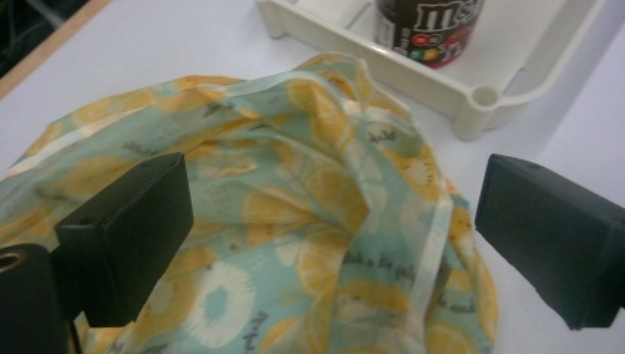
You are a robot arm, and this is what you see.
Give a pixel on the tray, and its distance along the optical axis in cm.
(442, 81), 17.2 cm
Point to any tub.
(431, 30)
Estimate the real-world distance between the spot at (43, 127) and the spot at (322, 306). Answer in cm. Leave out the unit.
27.4
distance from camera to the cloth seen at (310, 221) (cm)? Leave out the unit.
18.4
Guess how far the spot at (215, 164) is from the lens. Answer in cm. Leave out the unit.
19.6
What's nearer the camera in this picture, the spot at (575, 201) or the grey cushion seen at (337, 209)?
Not visible
